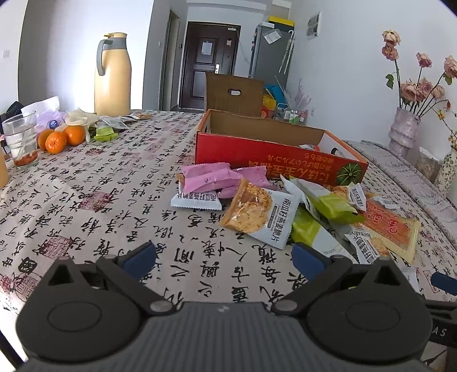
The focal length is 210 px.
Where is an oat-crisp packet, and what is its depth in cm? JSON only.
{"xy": [259, 212], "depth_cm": 23.2}
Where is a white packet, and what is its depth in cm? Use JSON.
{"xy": [199, 200], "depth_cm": 26.4}
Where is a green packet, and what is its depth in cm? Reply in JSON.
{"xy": [330, 205], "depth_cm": 24.5}
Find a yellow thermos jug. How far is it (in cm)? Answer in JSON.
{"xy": [113, 73], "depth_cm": 55.4}
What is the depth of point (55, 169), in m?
0.305
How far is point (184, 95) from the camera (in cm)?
442.3
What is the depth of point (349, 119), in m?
1.272
